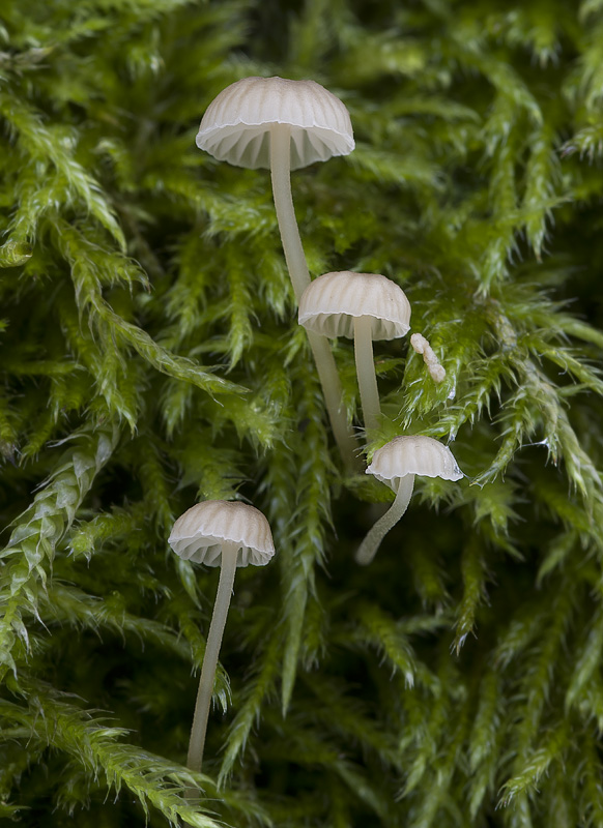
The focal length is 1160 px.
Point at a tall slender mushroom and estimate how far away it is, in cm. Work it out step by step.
Location: (284, 149)
Edge pixels: (262, 78), (349, 466)
Size in pixels = √((349 − 262)² + (466 − 78)²) = 398 px
Actual size ≈ 1.9 cm
Distance = focal length × actual size / size in pixels = 1160 × 1.9 / 398 = 5.5 cm
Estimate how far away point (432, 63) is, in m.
0.074
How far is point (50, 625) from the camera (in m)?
0.056
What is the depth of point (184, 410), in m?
0.061
